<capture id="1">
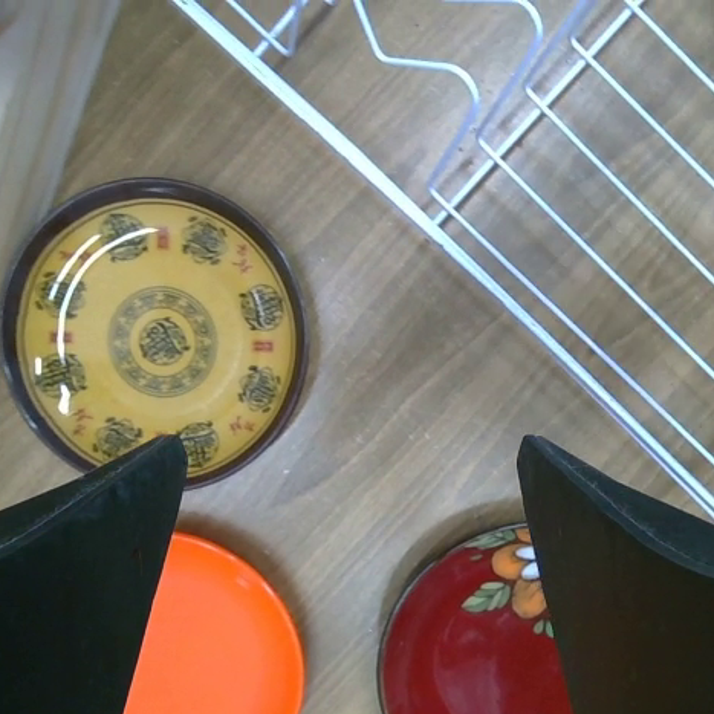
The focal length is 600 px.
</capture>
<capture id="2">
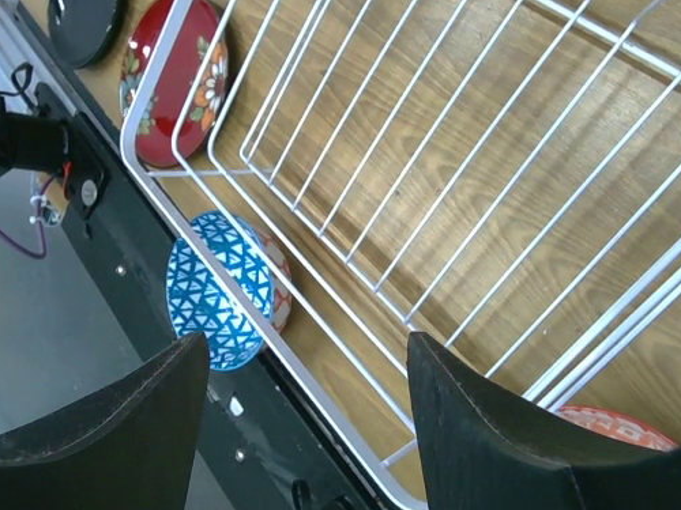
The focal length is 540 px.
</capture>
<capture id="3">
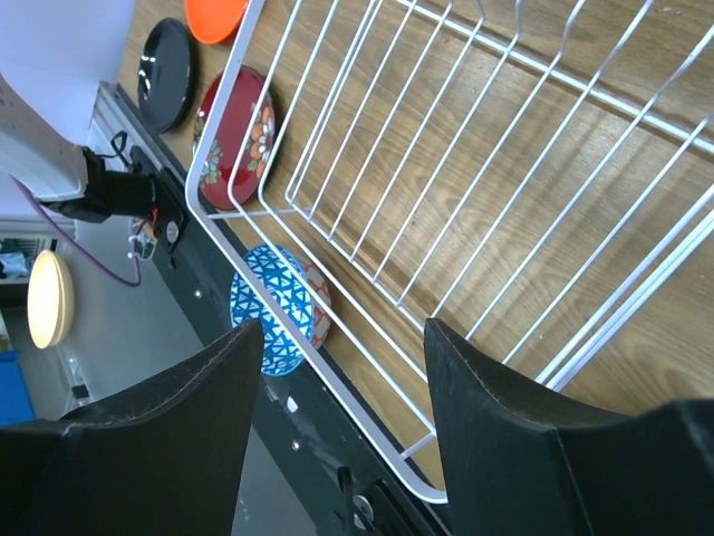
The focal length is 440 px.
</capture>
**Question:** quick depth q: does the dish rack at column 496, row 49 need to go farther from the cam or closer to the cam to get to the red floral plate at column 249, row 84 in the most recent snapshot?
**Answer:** farther

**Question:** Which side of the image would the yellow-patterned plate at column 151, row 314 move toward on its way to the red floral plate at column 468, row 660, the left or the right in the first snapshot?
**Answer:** right

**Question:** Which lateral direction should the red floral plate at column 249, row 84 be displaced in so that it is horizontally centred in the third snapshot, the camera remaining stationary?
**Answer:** right

